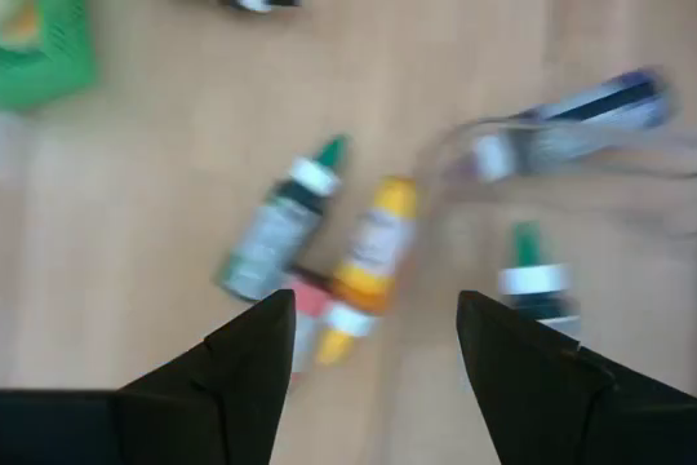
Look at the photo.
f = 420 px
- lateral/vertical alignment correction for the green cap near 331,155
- 0.014 m to the left, 0.013 m up.
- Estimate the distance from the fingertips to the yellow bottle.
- 0.133 m.
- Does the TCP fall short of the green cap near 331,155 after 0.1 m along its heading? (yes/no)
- Yes.
